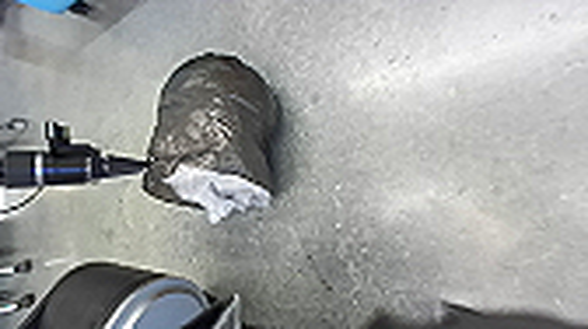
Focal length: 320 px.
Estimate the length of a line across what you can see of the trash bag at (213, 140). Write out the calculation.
Physical span ≈ 31.7 cm
Endpoints: (204, 207), (225, 58)
Span in pixels = √((225 − 204)² + (207 − 58)²) = 150 px
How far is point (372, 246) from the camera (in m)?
0.592
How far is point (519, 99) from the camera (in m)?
0.484
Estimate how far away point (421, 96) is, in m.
0.566
